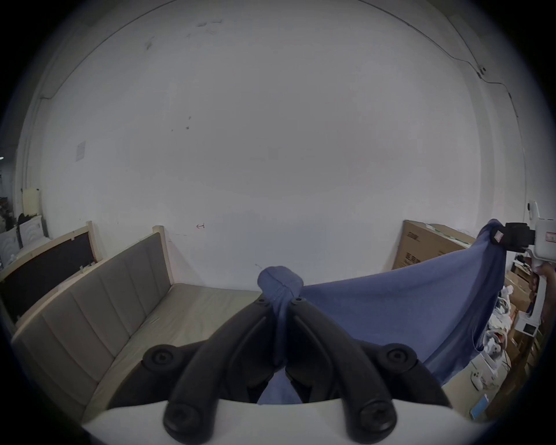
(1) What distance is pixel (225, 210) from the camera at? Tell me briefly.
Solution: Close to 84.2 centimeters.
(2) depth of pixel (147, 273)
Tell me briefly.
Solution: Roughly 65.3 centimeters.
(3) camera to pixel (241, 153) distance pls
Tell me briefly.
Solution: Roughly 77.2 centimeters.
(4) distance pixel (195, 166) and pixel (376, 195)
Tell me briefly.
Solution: Straight line: 103.2 centimeters.
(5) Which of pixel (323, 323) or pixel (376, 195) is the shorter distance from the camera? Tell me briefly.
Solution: Going with pixel (323, 323).
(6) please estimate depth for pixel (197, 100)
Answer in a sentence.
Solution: The camera is 67.4 centimeters from pixel (197, 100).
